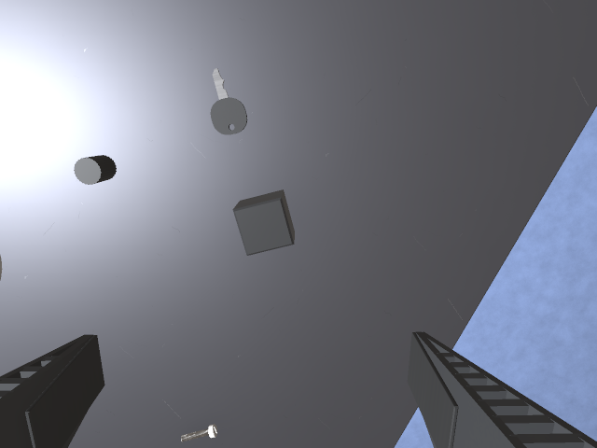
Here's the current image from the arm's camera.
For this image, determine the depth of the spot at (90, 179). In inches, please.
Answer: Approximately 9.6in.
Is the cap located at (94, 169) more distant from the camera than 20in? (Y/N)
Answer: N
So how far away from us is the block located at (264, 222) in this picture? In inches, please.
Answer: That's 9.5in.
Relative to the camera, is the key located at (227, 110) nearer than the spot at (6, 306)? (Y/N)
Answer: Y
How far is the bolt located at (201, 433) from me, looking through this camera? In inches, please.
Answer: Looks like 12.2in.
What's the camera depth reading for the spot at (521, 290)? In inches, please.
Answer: About 51.6in.
